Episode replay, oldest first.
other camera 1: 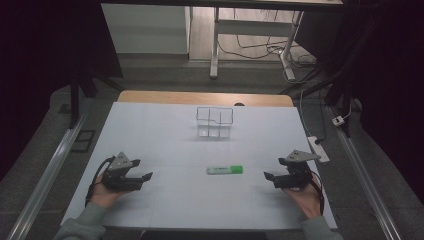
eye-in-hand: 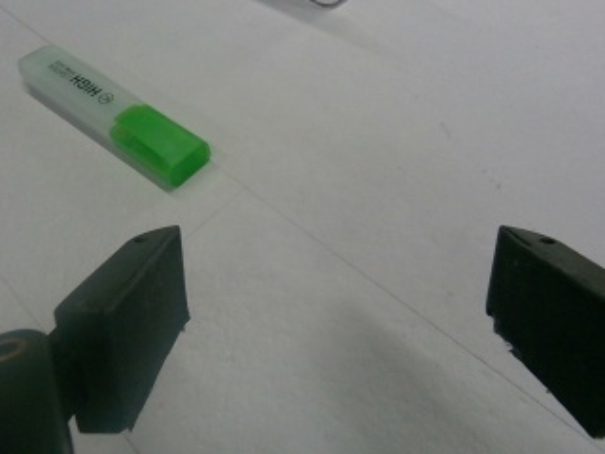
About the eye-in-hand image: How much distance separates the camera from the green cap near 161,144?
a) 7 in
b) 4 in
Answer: a
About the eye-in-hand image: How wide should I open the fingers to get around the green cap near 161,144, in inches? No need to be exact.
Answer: 1 in
